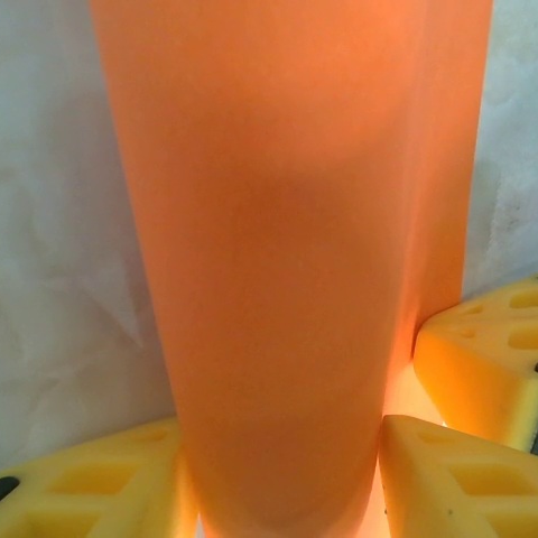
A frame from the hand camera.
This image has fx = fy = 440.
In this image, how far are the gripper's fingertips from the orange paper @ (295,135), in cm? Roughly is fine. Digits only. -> 6
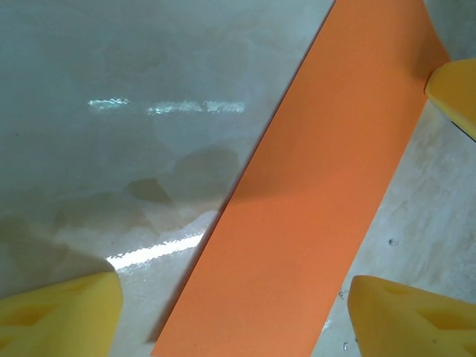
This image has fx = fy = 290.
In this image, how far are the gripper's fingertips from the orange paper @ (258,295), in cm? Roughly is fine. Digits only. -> 5
